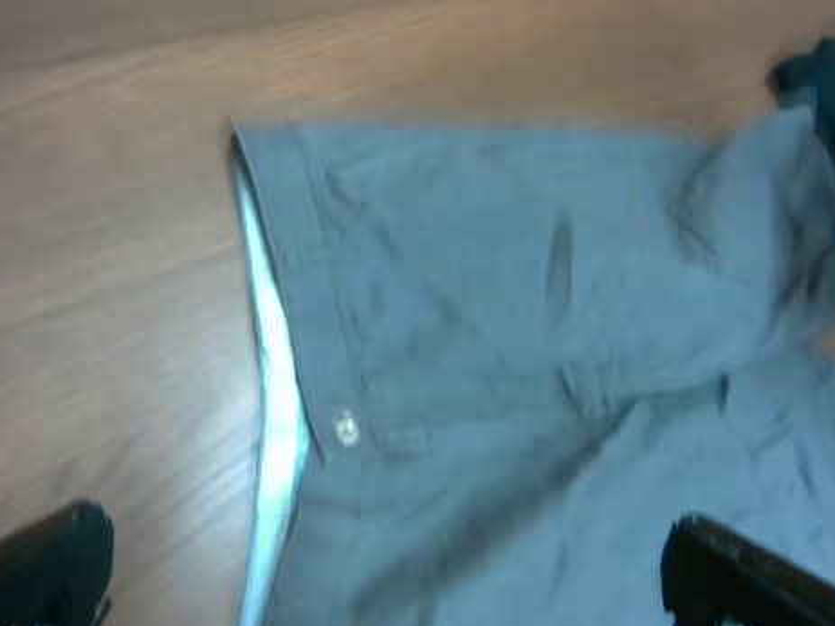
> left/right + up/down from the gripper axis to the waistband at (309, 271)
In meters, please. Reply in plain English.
Aligning the claw with the waistband at (309, 271) in the gripper's own frame takes 0.055m left and 0.067m down.
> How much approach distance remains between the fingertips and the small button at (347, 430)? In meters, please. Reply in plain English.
The forward offset of the small button at (347, 430) from the gripper's fingertips along the gripper's axis is 0.233m.
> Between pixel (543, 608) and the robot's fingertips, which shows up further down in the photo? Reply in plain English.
In the photo, pixel (543, 608) appears further down.
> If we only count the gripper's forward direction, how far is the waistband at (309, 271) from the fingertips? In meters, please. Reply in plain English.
Moving straight along its axis, the tool tip reaches the level of the waistband at (309, 271) after 0.296m.
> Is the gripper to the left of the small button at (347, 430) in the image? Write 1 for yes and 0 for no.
0
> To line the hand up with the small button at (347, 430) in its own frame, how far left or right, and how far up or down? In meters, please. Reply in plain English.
To line the gripper up with the small button at (347, 430) in its own frame, it should move 0.028m left and 0.149m down.
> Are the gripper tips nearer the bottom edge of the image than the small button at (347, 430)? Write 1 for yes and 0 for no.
1.
